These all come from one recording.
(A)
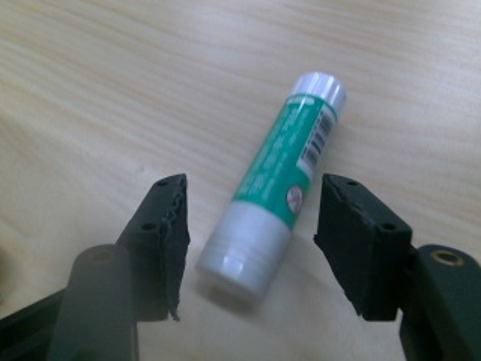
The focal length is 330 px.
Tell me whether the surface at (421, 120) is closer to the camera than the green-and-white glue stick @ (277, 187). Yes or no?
No.
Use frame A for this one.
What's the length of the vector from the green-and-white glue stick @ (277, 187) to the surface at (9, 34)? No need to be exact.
8 in.
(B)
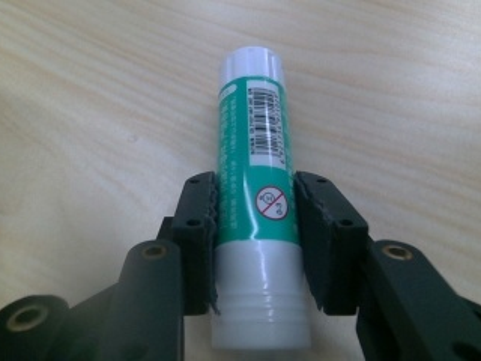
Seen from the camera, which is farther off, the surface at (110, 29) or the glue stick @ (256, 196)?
The surface at (110, 29).
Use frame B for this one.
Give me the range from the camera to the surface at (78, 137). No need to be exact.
5 in.
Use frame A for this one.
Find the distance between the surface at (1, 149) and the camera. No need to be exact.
6 in.
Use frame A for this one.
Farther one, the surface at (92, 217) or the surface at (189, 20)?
The surface at (189, 20).
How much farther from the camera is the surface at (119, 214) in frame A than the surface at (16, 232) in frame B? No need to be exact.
1 in.
